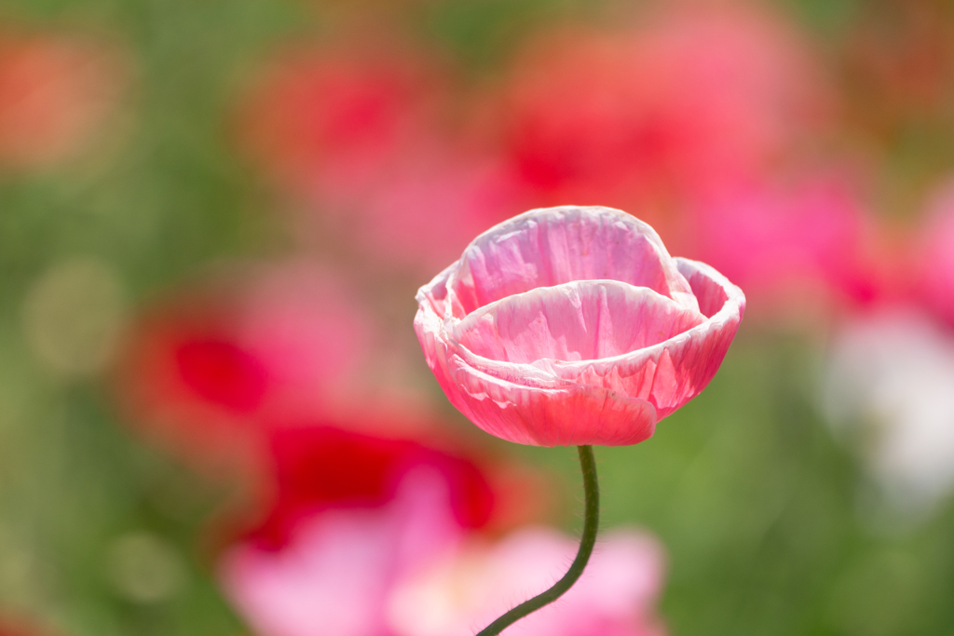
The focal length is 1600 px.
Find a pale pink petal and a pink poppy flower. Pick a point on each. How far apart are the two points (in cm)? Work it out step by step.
Pale pink petal: pixel (564, 255), depth: about 28.5 cm
Pink poppy flower: pixel (574, 327), depth: about 27.2 cm
Gap in the image plane: about 1.3 cm
Depth gap = 28.5 - 27.2 = 1.3 cm
Total distance = sqrt(gap in the image plane^2 + depth gap^2) = sqrt(1.3^2 + 1.3^2) = 1.8 cm
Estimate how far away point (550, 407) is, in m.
0.262
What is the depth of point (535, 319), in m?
0.271
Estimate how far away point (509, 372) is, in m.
0.260
